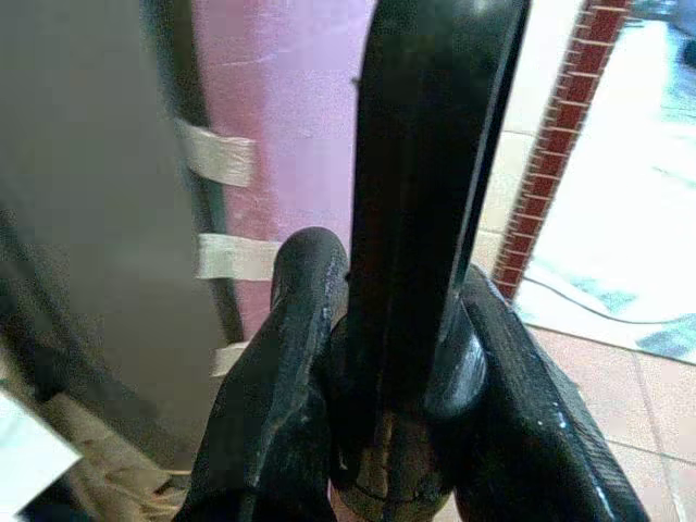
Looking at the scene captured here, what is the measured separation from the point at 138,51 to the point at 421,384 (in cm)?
25.0

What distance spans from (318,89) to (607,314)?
3.908 ft

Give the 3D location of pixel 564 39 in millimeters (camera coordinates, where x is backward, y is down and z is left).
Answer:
(-737, -374, -358)

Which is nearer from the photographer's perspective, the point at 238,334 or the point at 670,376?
the point at 238,334

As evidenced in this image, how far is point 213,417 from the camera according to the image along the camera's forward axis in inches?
2.32

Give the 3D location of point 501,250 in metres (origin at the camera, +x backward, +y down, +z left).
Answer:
(-1.032, -0.028, -0.351)

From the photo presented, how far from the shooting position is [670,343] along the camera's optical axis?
111.8cm

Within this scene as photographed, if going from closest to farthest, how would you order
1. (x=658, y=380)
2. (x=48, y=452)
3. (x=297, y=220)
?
(x=297, y=220) → (x=48, y=452) → (x=658, y=380)

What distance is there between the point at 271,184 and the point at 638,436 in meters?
1.01

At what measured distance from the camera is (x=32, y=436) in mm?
389

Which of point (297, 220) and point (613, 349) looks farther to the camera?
point (613, 349)

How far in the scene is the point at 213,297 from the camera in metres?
0.35

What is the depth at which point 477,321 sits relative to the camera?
6.7 centimetres

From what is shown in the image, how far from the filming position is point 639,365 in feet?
3.48

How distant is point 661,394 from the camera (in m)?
1.00

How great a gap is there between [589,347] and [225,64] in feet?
3.73

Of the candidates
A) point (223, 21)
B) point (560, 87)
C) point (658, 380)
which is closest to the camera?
point (223, 21)

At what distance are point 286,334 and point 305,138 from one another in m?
0.22

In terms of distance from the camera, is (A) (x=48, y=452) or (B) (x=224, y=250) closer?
(B) (x=224, y=250)

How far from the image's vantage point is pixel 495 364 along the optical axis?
0.06 m

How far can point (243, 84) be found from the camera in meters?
0.23

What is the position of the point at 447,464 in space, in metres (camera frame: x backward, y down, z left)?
(-0.063, 0.029, -0.014)
